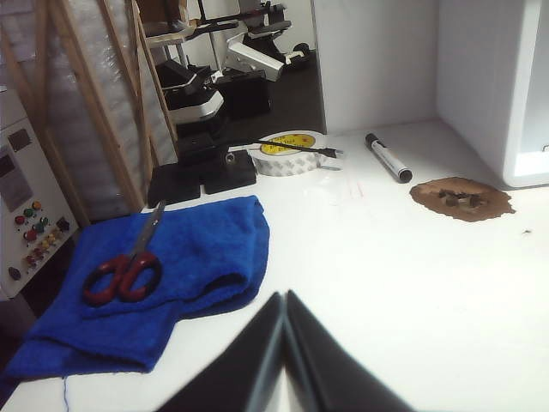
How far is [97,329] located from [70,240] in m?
1.655

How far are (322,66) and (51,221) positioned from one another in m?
1.474

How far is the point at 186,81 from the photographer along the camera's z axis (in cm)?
272.2

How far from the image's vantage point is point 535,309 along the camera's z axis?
292mm

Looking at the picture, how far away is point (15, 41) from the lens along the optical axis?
1.563 metres

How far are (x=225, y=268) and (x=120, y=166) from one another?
170.2 centimetres

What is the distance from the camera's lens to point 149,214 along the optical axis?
1.582 feet

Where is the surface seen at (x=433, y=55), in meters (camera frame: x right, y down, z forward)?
(0.233, -0.235, 0.603)

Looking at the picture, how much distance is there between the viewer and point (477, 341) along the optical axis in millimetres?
280

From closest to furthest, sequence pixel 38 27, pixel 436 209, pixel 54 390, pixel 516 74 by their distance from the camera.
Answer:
1. pixel 54 390
2. pixel 516 74
3. pixel 436 209
4. pixel 38 27

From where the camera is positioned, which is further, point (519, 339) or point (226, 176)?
point (226, 176)

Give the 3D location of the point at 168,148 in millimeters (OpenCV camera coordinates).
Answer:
(-696, -365, 2385)

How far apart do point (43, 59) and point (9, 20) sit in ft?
0.597

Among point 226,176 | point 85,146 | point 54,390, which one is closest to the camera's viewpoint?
point 54,390

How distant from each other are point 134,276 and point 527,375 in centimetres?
32.8

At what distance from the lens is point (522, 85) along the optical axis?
37.1cm

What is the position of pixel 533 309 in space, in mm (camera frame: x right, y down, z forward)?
(189, 76, 293)

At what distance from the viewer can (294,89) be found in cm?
339.0

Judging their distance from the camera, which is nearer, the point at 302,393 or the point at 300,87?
the point at 302,393

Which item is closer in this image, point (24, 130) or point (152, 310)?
point (152, 310)

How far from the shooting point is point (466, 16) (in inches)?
18.92

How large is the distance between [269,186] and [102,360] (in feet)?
0.980

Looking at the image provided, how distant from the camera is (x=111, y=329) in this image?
334mm
